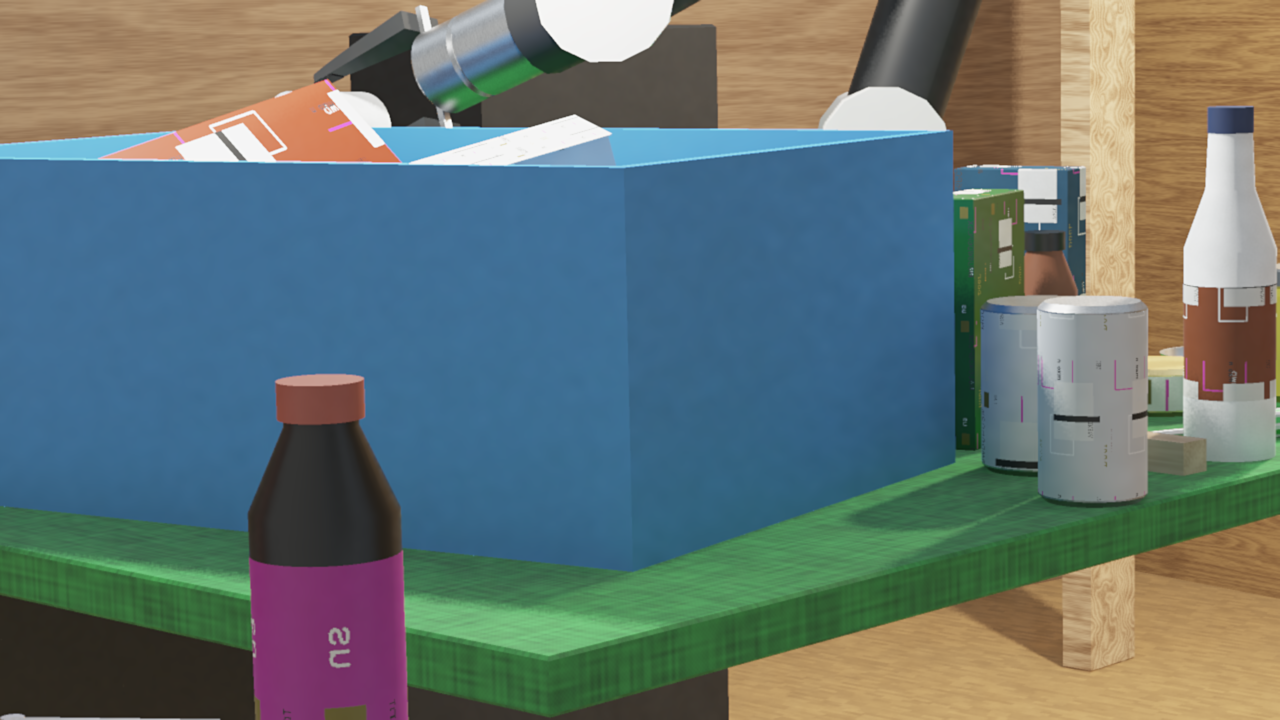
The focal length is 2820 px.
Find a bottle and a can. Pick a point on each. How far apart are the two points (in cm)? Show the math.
Bottle: at (1230, 302), depth ≈ 183.6 cm
Can: at (1092, 401), depth ≈ 168.3 cm
Offset across the image ≈ 13.0 cm
Depth offset = 183.6 - 168.3 = 15.3 cm
Distance = √(offset across the image² + depth offset²) = √(13.0² + 15.3²) = 20.1 cm
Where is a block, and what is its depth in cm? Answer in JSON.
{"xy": [1176, 454], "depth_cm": 180.2}
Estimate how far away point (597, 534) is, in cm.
154.4
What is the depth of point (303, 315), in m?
1.636
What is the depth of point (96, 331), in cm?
172.5
